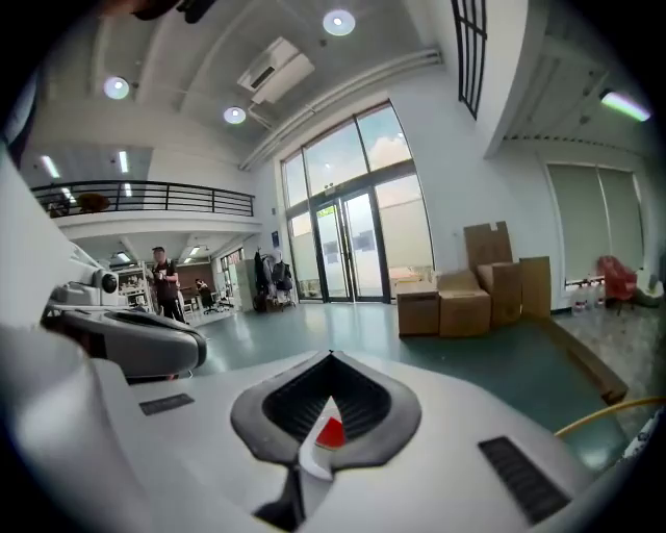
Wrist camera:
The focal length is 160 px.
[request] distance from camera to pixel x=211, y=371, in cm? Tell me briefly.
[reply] Along the camera's viewing axis, pixel x=211, y=371 is 119.4 centimeters out.
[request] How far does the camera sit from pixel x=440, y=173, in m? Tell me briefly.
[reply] The depth of pixel x=440, y=173 is 2.018 meters.
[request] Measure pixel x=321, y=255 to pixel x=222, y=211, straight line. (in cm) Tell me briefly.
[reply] The vector from pixel x=321, y=255 to pixel x=222, y=211 has a length of 287.3 centimeters.
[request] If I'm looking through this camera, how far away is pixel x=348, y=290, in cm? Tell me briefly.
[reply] The depth of pixel x=348, y=290 is 346.7 centimeters.
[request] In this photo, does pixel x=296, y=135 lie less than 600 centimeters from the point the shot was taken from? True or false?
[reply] True
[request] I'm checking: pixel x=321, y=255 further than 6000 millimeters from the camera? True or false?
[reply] False
